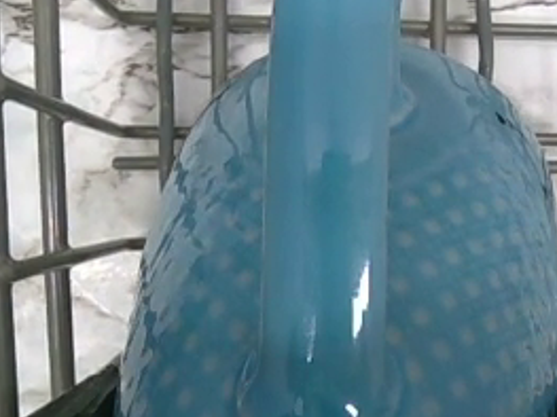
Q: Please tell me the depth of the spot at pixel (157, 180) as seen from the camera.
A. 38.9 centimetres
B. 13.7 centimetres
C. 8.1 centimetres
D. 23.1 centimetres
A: D
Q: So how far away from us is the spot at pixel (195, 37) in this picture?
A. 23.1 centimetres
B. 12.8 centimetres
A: A
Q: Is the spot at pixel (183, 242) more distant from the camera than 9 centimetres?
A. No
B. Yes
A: B
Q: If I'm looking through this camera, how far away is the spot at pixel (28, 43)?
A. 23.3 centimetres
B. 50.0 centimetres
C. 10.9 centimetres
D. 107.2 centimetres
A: A
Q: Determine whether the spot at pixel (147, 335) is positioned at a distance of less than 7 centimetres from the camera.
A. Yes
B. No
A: B
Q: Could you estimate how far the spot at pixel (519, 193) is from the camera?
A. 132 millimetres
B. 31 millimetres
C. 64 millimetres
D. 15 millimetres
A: A
